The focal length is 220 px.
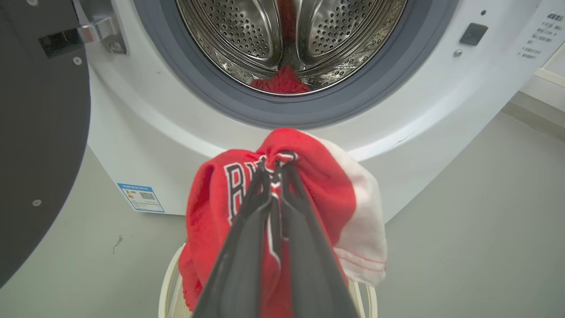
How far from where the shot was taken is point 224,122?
33.8 cm

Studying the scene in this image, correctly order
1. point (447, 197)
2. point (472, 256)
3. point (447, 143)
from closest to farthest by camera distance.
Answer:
point (447, 143)
point (472, 256)
point (447, 197)

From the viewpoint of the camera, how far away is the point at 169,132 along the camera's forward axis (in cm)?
33.4

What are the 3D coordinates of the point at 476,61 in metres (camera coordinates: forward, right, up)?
(0.254, 0.239, 0.112)

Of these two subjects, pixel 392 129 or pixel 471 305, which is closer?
pixel 392 129

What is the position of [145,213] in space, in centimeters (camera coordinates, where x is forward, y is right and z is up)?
(53.4, -33.4, -15.0)

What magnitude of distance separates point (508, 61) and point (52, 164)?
0.519 metres

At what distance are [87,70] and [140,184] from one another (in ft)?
0.876

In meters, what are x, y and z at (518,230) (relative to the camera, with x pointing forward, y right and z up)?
(0.611, 0.712, -0.232)

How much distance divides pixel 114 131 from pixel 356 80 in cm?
37.8

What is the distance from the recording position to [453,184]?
0.725 m

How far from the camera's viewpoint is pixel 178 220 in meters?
0.535

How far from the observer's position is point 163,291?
0.941 feet

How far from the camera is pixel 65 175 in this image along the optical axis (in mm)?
239

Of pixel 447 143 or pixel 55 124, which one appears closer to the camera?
pixel 55 124

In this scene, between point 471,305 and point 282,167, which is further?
point 471,305

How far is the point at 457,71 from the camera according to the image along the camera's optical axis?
26.7cm

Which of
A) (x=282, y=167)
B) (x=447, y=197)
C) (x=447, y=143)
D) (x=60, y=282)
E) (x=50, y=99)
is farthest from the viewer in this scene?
(x=447, y=197)

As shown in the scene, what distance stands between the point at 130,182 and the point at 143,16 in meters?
0.317

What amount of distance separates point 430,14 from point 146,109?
37.7 centimetres

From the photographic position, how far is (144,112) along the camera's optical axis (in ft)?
1.024

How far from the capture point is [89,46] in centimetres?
24.3

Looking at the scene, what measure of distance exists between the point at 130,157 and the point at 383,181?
0.450 meters
